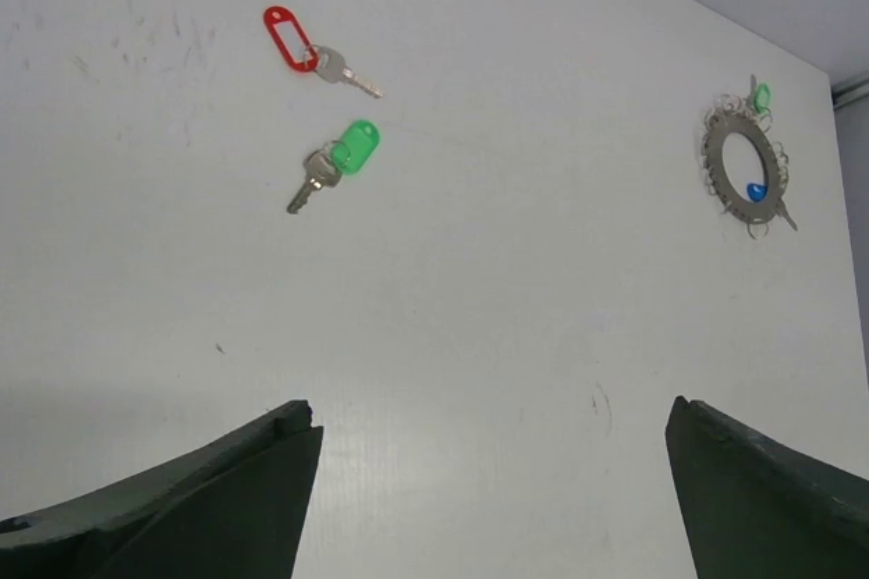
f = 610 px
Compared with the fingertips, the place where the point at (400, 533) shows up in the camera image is lower.
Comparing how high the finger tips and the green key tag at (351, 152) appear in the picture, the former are lower.
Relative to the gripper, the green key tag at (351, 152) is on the left.
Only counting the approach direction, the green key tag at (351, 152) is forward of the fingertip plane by 29.5 cm.
